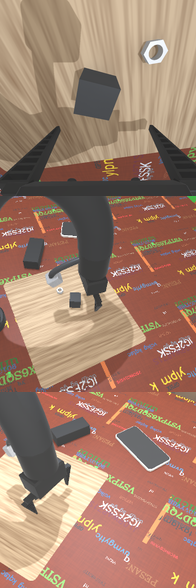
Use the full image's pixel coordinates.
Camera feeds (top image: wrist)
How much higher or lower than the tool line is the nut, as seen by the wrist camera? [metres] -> Up by 0.073 metres.
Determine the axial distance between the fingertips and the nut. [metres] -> Roughly 0.007 metres.
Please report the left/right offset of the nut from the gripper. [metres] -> Right by 0.045 metres.
